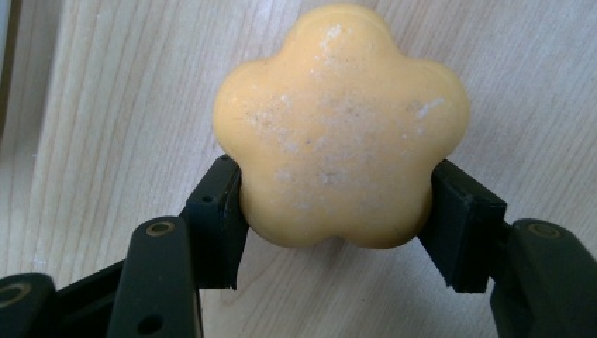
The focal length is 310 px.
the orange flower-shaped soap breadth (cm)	5.5
